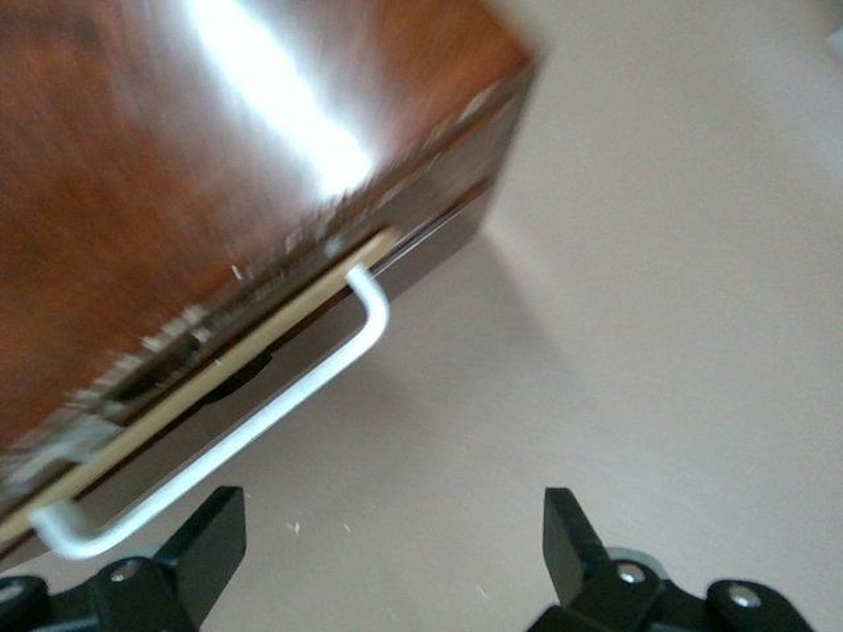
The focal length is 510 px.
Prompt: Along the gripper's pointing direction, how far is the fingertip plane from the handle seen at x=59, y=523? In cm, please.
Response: 2.8 centimeters.

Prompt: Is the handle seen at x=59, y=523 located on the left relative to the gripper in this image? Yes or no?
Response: Yes.

